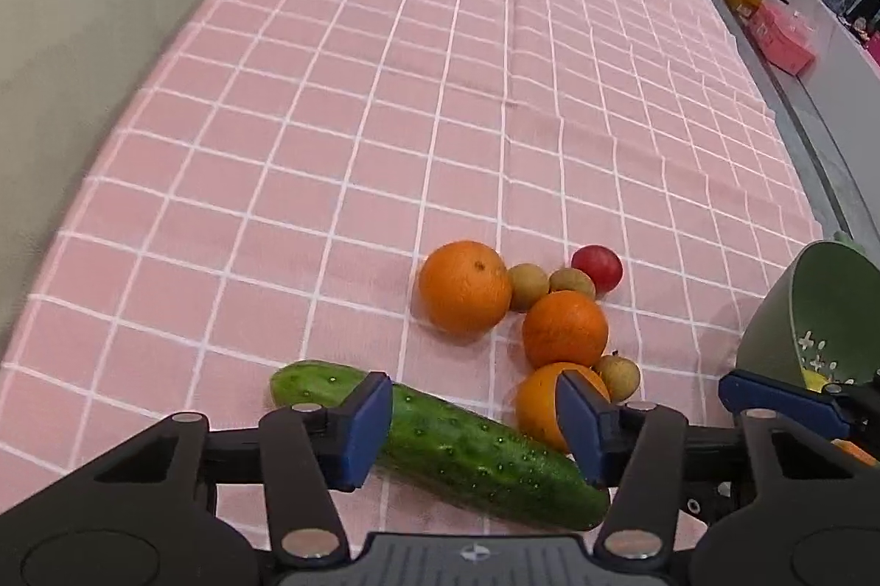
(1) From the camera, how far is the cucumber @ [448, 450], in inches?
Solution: approx. 8.0 inches
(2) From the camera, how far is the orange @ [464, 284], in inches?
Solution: approx. 9.9 inches
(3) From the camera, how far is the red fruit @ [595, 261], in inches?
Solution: approx. 12.0 inches
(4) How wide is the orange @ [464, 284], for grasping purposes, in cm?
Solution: approx. 4.2 centimeters
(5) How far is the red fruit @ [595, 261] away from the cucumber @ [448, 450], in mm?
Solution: approx. 148 millimeters
